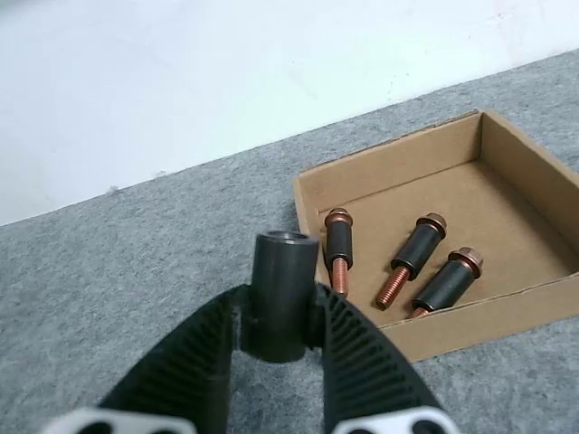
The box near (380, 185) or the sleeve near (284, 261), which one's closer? sleeve
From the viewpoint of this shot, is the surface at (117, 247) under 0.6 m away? yes
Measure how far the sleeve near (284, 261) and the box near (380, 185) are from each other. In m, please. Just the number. 0.214
